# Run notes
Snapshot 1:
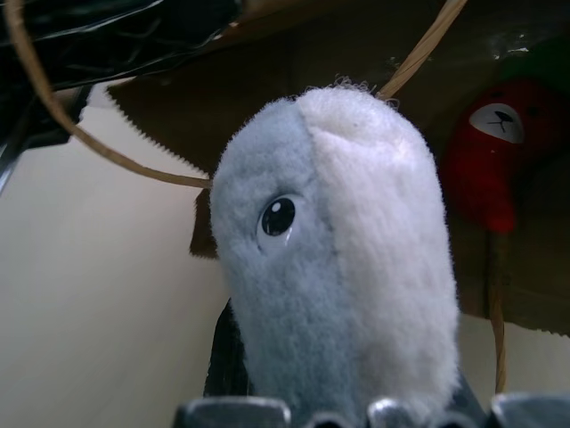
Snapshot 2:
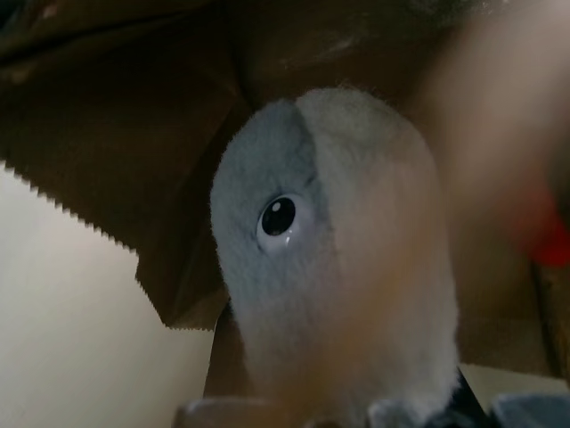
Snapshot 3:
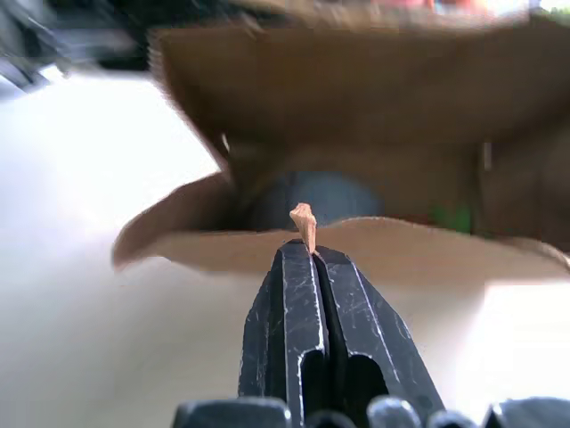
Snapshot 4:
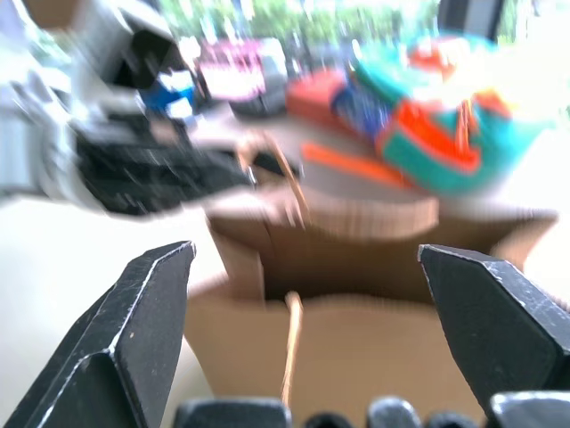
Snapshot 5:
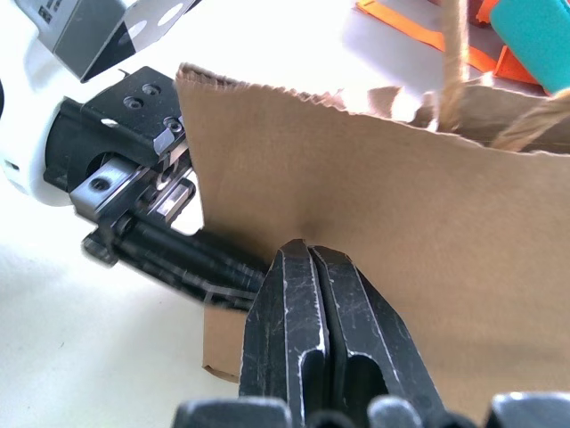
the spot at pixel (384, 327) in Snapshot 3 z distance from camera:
6 cm.
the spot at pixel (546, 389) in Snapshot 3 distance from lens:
18 cm.
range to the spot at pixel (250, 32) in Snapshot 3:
15 cm.
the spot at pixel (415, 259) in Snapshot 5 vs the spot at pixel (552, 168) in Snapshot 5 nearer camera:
The spot at pixel (552, 168) in Snapshot 5.
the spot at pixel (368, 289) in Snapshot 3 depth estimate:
7 cm.
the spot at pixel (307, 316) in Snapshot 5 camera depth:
6 cm.
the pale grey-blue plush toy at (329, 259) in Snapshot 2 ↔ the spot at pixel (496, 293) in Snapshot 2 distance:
4 cm.
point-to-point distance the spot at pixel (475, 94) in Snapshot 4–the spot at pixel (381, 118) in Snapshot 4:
10 cm.
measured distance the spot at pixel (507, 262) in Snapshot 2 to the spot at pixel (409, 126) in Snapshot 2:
3 cm.
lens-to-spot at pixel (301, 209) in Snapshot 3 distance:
10 cm.
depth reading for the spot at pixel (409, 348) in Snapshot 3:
6 cm.
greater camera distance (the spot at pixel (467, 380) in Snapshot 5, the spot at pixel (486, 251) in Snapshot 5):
The spot at pixel (467, 380) in Snapshot 5.
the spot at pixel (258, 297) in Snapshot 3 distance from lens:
7 cm.
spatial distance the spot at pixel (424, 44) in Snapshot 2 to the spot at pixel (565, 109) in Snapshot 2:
3 cm.
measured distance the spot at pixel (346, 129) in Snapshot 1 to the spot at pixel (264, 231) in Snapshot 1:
2 cm.
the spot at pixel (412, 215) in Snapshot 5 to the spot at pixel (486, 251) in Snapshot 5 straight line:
2 cm.
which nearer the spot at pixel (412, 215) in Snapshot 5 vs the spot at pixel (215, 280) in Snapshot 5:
The spot at pixel (412, 215) in Snapshot 5.
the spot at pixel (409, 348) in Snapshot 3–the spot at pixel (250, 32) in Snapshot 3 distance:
14 cm.
